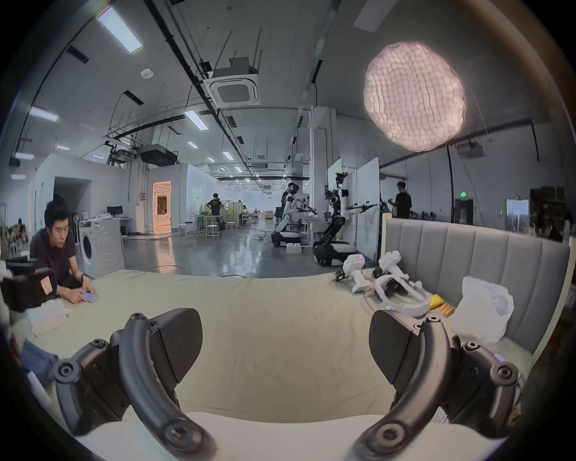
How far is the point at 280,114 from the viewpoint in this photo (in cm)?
565.8

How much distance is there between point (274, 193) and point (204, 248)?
409.1 cm

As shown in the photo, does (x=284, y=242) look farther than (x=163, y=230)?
No

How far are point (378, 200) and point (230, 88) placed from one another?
3.31m

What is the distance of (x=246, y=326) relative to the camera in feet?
1.70

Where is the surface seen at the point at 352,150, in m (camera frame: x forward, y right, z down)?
(6.393, 2.714, -3.387)

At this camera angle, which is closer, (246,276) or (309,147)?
(246,276)

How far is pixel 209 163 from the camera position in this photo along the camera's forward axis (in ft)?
22.39

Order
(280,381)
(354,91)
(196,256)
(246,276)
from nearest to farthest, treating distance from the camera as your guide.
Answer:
(280,381), (246,276), (196,256), (354,91)

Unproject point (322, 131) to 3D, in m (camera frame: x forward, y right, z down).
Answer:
(5.602, 1.262, -3.717)

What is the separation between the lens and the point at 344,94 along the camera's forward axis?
13.781ft

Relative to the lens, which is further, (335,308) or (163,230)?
(163,230)

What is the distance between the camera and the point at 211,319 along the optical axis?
53.5 cm

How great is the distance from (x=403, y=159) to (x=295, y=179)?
17.134 ft

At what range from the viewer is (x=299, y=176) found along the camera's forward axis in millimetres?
7031

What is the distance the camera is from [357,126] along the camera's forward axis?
598.3 cm

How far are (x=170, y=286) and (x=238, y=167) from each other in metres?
7.20

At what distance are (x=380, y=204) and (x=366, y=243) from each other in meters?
0.82

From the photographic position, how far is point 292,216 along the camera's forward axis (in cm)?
423.8

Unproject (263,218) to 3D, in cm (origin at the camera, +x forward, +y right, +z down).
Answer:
(675.1, -97.6, -47.4)

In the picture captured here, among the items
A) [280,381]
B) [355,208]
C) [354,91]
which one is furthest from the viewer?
[354,91]

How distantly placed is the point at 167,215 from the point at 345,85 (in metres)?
8.10

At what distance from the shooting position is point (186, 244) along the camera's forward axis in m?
4.29
